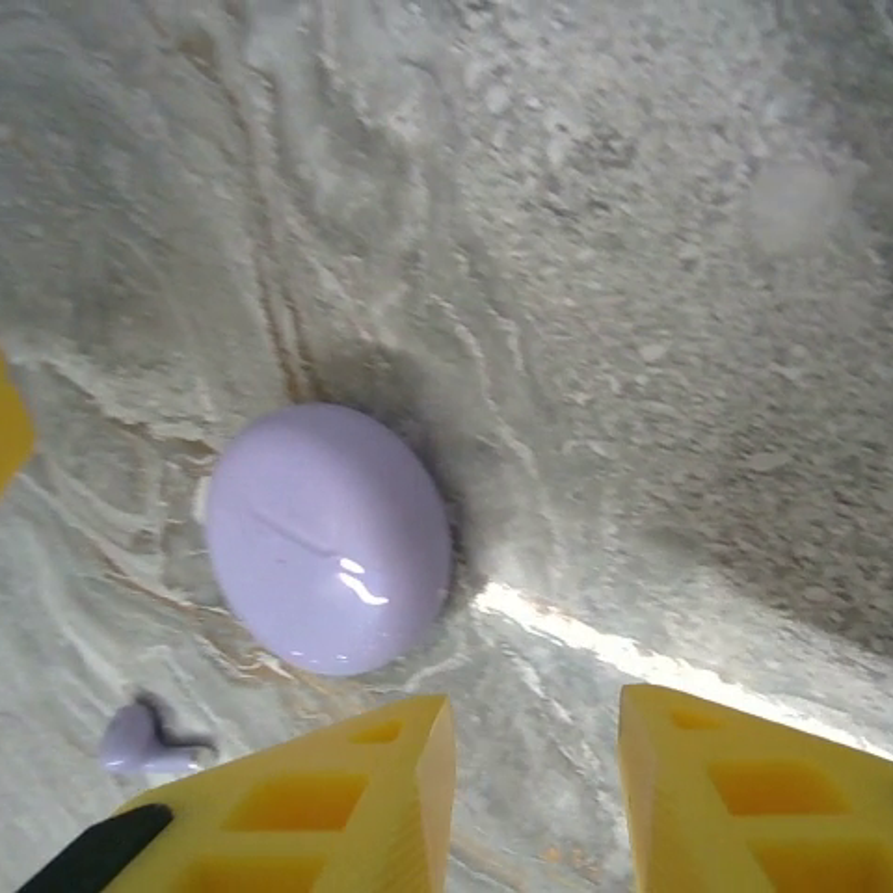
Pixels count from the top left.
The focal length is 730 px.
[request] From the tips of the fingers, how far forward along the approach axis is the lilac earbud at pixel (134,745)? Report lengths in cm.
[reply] around 6.4 cm
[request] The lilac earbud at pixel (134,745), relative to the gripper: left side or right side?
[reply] left
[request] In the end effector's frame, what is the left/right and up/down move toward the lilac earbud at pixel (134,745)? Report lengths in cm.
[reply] 10.0 cm to the left, 7.5 cm down
